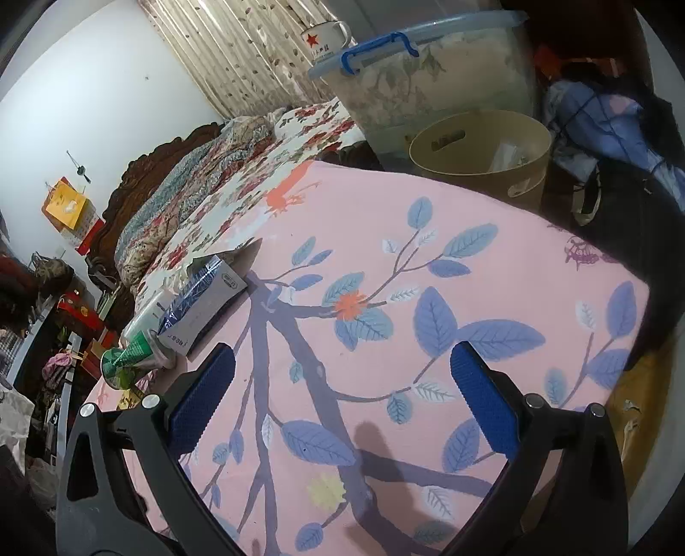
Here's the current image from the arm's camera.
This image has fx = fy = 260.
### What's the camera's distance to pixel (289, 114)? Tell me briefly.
Its depth is about 1.398 m.

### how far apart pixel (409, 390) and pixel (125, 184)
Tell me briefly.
I get 2.522 m.

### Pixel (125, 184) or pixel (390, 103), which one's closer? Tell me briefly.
The nearer one is pixel (390, 103).

